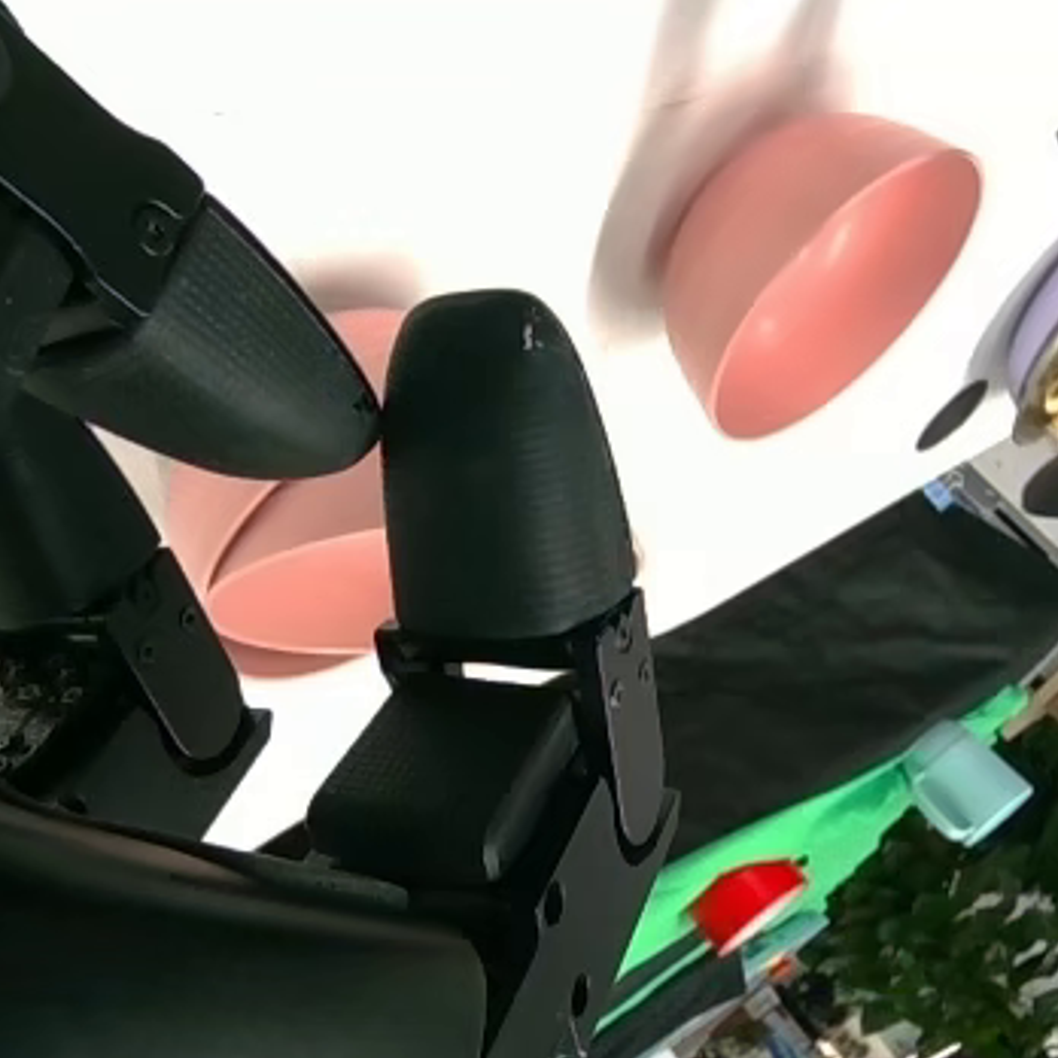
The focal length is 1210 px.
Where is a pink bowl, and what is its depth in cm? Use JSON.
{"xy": [810, 311], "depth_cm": 43.9}
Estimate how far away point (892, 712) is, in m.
1.007
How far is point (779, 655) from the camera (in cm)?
102.5
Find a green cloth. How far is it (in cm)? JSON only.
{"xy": [837, 828], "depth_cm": 108.7}
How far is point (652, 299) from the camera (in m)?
0.432
